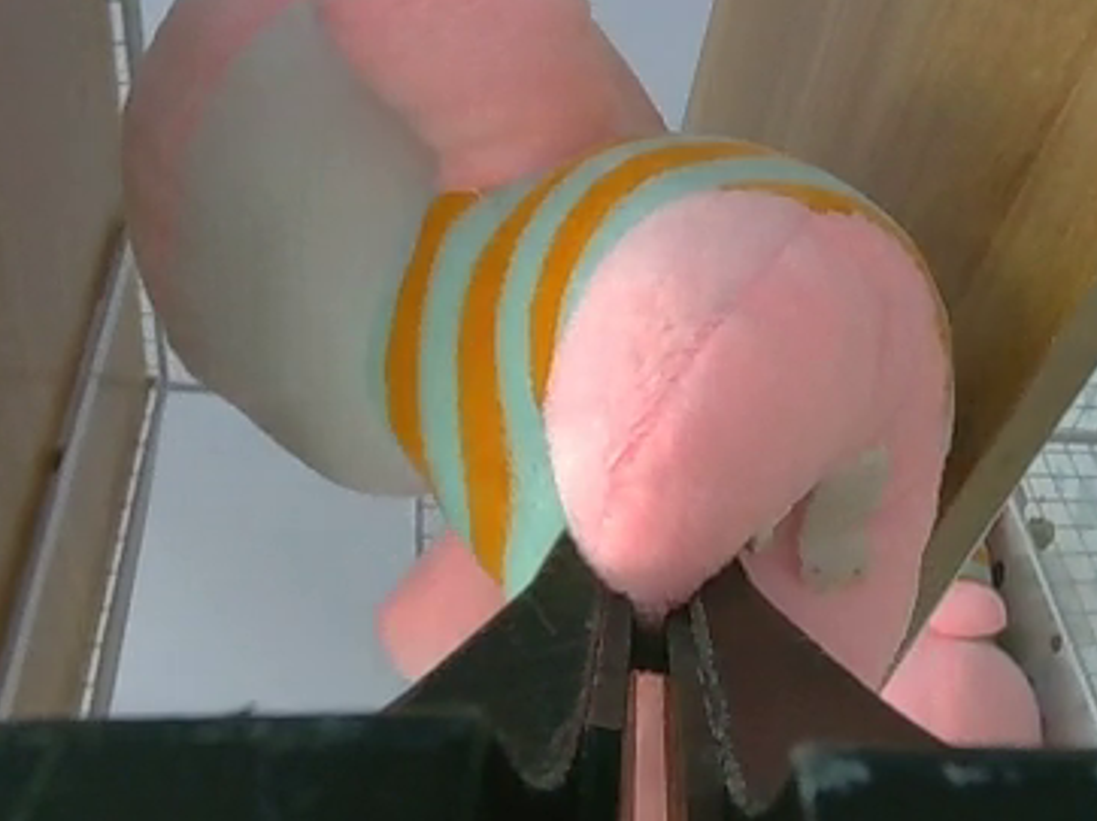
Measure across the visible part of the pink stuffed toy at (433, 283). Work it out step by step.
Real size ~ 13.2 cm
Edges: (144, 66), (902, 636)
Apparent size = sqrt((902 - 144)**2 + (636 - 66)**2) = 948 px
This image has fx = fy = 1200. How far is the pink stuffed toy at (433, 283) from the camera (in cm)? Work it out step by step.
Distance from the camera = focal length * real size / apparent size = 1200 * 13.2 / 948 = 16.7 cm
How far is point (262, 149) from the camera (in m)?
0.164
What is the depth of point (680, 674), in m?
0.092
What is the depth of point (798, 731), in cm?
7.7
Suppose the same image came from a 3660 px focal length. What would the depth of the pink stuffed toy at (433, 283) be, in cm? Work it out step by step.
Distance from the camera = focal length * real size / apparent size = 3660 * 13.2 / 948 = 51.0 cm
